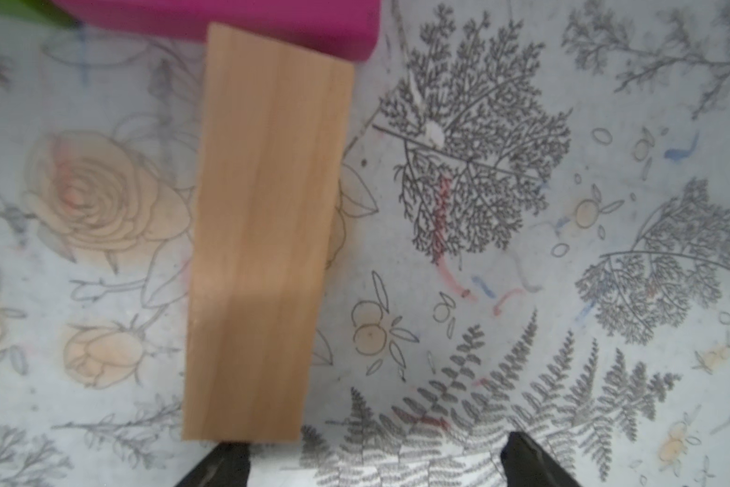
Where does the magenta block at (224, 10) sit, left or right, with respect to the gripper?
Left.
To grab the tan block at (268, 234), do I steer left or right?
Left.
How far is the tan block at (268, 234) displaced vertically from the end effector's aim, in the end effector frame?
6.3 centimeters up.
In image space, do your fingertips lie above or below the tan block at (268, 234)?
Below.
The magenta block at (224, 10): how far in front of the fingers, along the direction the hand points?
About 1.1 centimeters.
